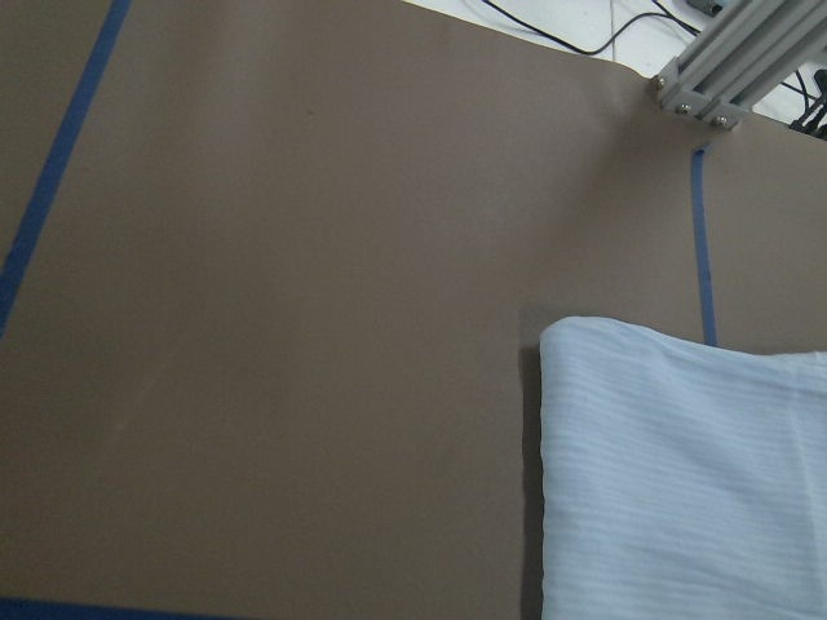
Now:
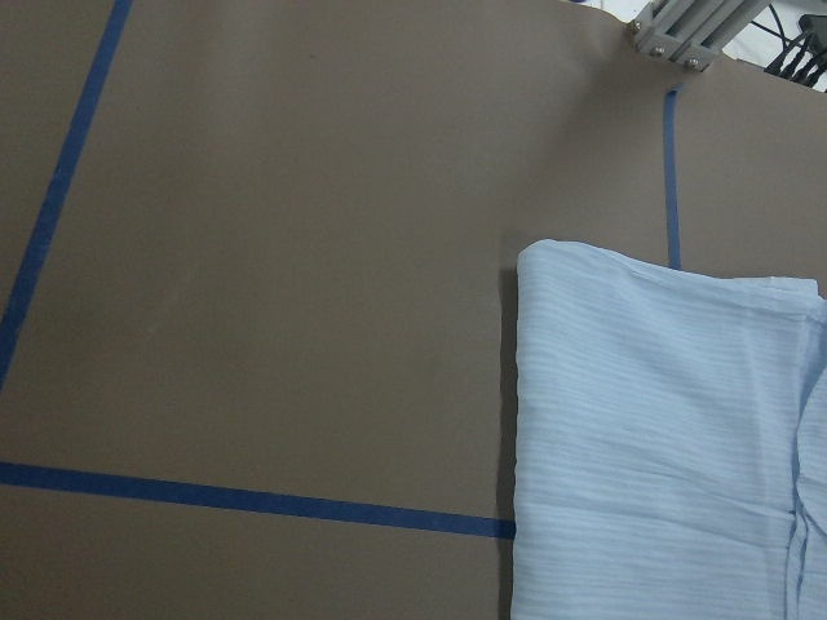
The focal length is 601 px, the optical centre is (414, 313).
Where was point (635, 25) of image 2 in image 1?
[658, 80]
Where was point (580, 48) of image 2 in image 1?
[601, 105]
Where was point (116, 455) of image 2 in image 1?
[80, 582]
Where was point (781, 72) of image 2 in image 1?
[804, 128]
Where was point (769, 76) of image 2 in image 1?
[800, 135]
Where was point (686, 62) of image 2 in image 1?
[714, 120]
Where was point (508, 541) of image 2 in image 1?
out of view
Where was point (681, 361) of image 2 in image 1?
[723, 450]
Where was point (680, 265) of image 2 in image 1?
[716, 340]
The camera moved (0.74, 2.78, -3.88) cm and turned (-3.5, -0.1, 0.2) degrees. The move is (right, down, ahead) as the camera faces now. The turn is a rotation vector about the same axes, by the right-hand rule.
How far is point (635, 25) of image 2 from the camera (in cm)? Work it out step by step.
In image 1: (658, 80)
Lens distortion: small
Without the rotation = (658, 80) rotated by (3.5, 0.1, -0.2) degrees = (665, 36)
Shift in x = 665 − 635 = 30 px
Pixels from centre = 665 − 414 = 251 px
Depth = (focal length × move right − pixels from centre × move ahead) ÷ shift = (601 × 0.74 − 251 × (-3.88)) ÷ 30 = (444.74 − (-973.88)) ÷ 30 = 1418.62 ÷ 30 = 47.3 cm
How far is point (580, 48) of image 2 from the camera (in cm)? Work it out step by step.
In image 1: (601, 105)
Lens distortion: small
Without the rotation = (601, 105) rotated by (3.5, 0.1, -0.2) degrees = (606, 62)
Shift in x = 606 − 580 = 26 px
Pixels from centre = 606 − 414 = 192 px
Depth = (focal length × move right − pixels from centre × move ahead) ÷ shift = (601 × 0.74 − 192 × (-3.88)) ÷ 26 = (444.74 − (-744.96)) ÷ 26 = 1189.7 ÷ 26 = 45.8 cm
